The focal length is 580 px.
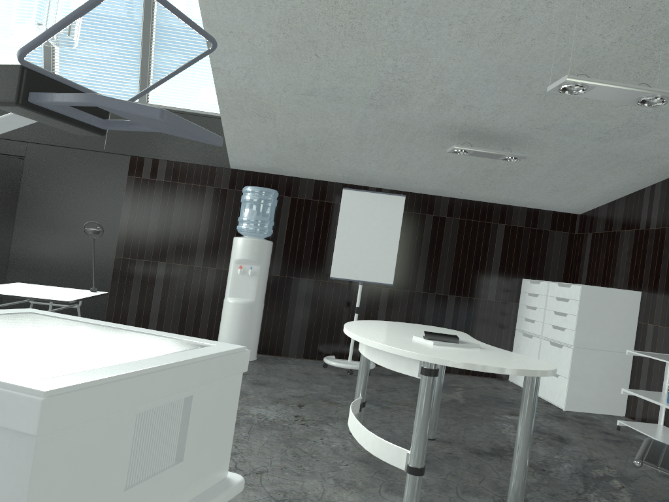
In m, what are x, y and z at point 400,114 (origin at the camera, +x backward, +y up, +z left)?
(-4.50, 1.06, -0.51)

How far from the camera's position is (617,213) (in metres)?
5.97

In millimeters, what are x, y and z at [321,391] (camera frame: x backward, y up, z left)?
(-4933, -1199, 114)

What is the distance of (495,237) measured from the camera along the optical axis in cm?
660

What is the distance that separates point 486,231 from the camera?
21.6 feet

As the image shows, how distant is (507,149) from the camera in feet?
16.3

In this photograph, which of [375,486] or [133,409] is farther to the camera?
[375,486]

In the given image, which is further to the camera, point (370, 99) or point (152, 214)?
point (152, 214)

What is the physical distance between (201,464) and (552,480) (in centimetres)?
296

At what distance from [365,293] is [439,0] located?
3.84m

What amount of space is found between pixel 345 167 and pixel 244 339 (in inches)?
79.9

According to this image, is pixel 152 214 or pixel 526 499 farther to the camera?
pixel 152 214

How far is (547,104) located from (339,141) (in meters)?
1.84

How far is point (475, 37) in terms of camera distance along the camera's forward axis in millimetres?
3357

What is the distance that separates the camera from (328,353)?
6.43 m

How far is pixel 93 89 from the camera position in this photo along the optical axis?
103cm

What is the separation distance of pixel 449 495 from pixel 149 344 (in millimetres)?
2419

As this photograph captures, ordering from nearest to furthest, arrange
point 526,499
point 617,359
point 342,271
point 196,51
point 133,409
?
point 133,409 < point 196,51 < point 526,499 < point 617,359 < point 342,271

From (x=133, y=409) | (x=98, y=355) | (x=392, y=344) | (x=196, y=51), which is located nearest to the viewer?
(x=133, y=409)

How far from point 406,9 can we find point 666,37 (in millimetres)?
1425

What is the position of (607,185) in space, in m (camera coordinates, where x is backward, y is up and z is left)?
(-5.61, 0.64, -2.64)

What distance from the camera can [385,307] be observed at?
6479 millimetres

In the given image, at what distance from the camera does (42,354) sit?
0.85 metres
